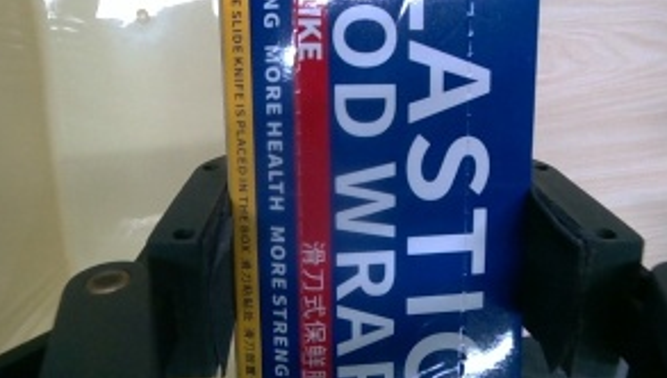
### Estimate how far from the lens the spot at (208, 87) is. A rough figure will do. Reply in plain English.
350 mm.

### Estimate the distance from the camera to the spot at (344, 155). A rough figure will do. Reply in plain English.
Estimated at 83 mm.

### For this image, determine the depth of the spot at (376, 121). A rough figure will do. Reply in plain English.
Approximately 83 mm.

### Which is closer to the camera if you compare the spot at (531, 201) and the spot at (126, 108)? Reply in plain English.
The nearer one is the spot at (531, 201).

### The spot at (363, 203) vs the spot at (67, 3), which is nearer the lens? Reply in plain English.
The spot at (363, 203) is closer.

